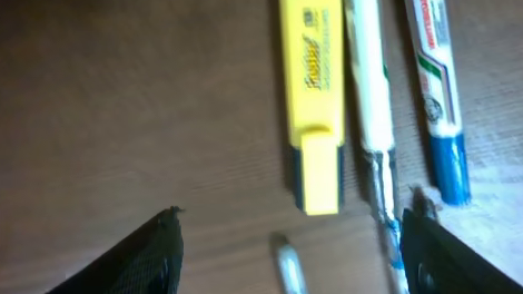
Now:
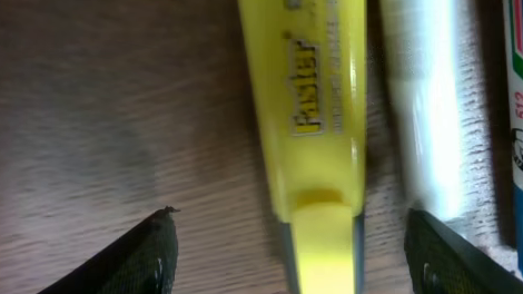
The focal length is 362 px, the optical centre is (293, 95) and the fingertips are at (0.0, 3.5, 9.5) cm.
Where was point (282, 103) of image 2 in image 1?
[299, 72]
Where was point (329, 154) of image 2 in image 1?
[323, 103]
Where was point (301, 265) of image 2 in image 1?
[305, 173]
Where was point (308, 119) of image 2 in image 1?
[313, 84]
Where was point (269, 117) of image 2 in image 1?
[293, 80]
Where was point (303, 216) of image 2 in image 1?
[308, 139]
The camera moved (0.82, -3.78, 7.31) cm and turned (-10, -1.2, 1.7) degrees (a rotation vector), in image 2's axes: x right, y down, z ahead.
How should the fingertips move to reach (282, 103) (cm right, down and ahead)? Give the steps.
Same point in image 1: (299, 72)
Lens distortion: small
With the camera's turn undone = (299, 72) rotated by (10, 1.2, -1.7) degrees = (305, 7)
Disparity in y = 7 − 103 = -96 px
Pixels from centre = 7 − 95 = -88 px
Depth = (focal length × move down − pixels from centre × move ahead) ÷ disparity = (362 × (-3.78) − (-88) × 7.31) ÷ (-96) = (-1368.36 − (-643.28)) ÷ (-96) = -725.08 ÷ (-96) = 7.6 cm
Right of the camera = (x − centre x) × depth ÷ focal length = (282 − 293) × 7.6 ÷ 362 = -0.2 cm
Down from the camera = (y − centre y) × depth ÷ focal length = (103 − 95) × 7.6 ÷ 362 = 0.2 cm
Offset = (right, down, depth) − fingertips = (-0.2, 0.2, 7.6) − (0.0, 3.5, 9.5) = (-0.2, -3.3, -1.9) cm
Between the fingers? no
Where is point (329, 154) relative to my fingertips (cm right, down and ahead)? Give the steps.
Same point in image 1: (323, 103)
Lens distortion: small
With the camera's turn undone = (323, 103) rotated by (10, 1.2, -1.7) degrees = (330, 38)
Disparity in y = 38 − 154 = -116 px
Pixels from centre = 38 − 95 = -57 px
Depth = (focal length × move down − pixels from centre × move ahead) ÷ disparity = (362 × (-3.78) − (-57) × 7.31) ÷ (-116) = (-1368.36 − (-416.67)) ÷ (-116) = -951.69 ÷ (-116) = 8.2 cm
Right of the camera = (x − centre x) × depth ÷ focal length = (329 − 293) × 8.2 ÷ 362 = 0.8 cm
Down from the camera = (y − centre y) × depth ÷ focal length = (154 − 95) × 8.2 ÷ 362 = 1.3 cm
Offset = (right, down, depth) − fingertips = (0.8, 1.3, 8.2) − (0.0, 3.5, 9.5) = (0.8, -2.2, -1.3) cm
Between the fingers? no
